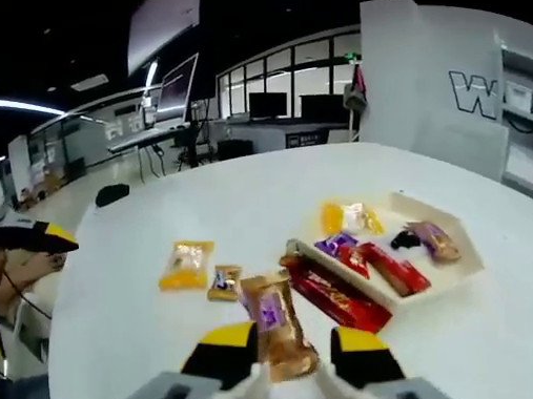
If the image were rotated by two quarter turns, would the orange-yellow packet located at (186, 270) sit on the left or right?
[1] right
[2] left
1
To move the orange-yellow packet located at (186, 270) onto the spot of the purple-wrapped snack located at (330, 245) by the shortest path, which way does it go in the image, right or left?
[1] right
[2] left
1
